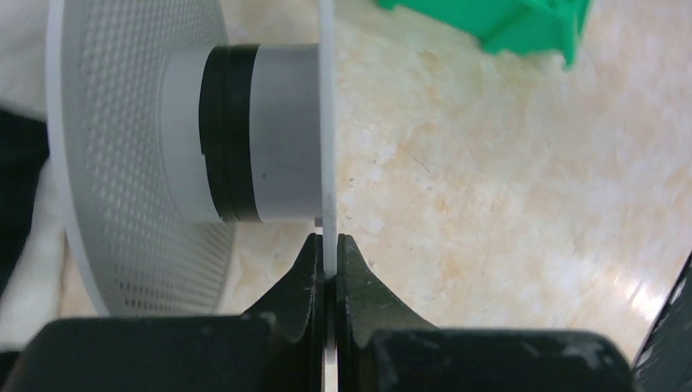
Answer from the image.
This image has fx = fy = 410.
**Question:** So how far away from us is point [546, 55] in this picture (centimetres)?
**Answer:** 34.0 centimetres

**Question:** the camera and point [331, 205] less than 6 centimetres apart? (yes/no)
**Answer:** no

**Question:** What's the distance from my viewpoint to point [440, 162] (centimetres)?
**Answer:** 32.1 centimetres

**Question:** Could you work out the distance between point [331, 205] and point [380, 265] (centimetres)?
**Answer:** 21.1 centimetres

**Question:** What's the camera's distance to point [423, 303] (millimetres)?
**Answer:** 315 millimetres

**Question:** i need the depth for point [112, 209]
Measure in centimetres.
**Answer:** 12.5 centimetres

